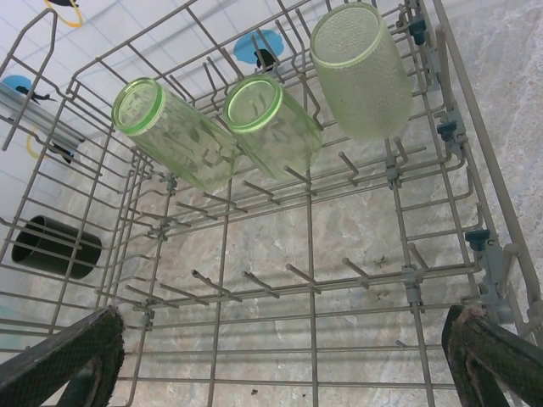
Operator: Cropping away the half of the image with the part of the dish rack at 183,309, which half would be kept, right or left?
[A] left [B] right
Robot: [B]
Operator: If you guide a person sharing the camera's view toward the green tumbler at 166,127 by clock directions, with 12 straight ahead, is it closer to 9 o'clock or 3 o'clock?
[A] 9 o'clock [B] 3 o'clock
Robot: [A]
